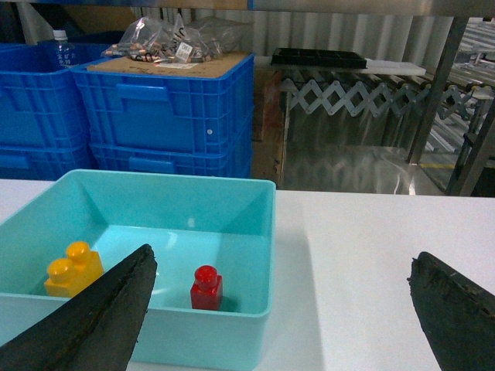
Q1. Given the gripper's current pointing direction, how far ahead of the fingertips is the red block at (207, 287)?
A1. 17.0 centimeters

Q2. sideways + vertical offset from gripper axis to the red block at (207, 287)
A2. 6.1 centimeters to the left, 19.5 centimeters down

